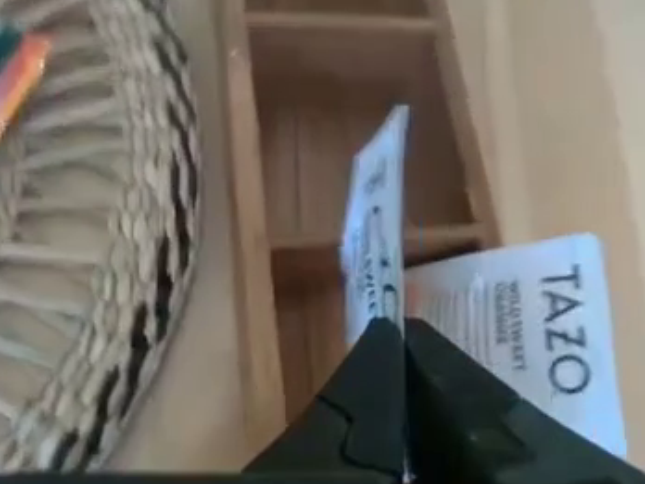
Operator: what depth is the spot at pixel x=101, y=356 at
Robot: approximately 0.191 m
Operator: From the camera's point of view, is the wooden box @ x=349, y=71 more than 0.5 m away? Answer "NOT_FOUND" if you can't see it.
Robot: no
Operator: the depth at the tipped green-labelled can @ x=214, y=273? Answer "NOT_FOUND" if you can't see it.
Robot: NOT_FOUND
